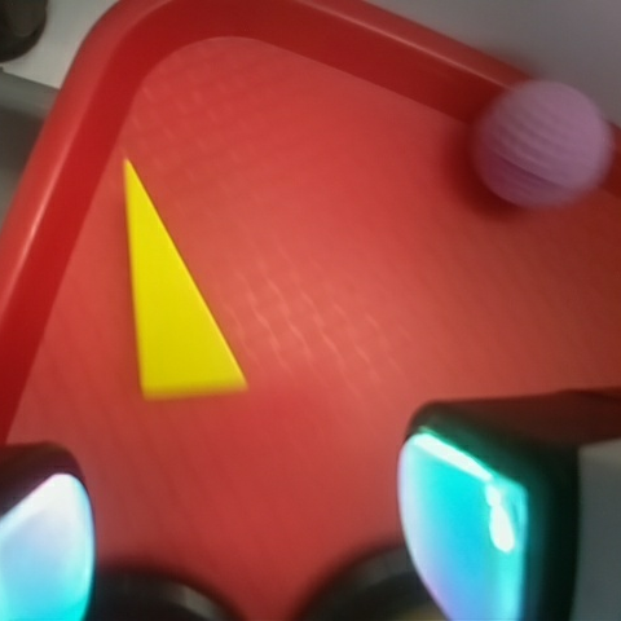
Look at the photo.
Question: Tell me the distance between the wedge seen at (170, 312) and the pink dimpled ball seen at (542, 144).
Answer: About 12.0 cm apart.

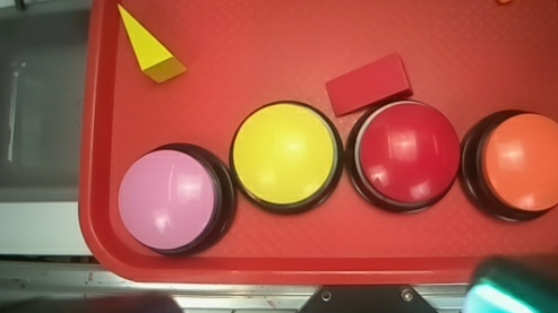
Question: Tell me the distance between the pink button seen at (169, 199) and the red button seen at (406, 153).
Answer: About 16.7 cm apart.

